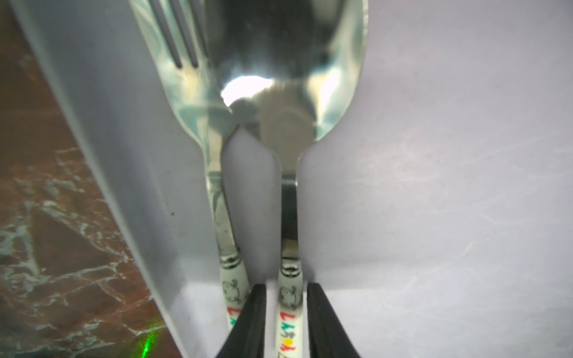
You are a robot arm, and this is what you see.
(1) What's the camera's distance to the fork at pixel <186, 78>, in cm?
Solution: Looks like 5.8 centimeters.
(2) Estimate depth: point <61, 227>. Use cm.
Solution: The camera is 9.2 centimeters from point <61, 227>.
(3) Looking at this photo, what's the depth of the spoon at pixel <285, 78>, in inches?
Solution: Looks like 2.2 inches.
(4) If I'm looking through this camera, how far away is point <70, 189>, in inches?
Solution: The depth is 3.3 inches.
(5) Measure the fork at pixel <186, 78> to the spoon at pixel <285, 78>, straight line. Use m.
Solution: Approximately 0.029 meters.
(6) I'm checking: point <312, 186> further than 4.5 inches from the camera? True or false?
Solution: False
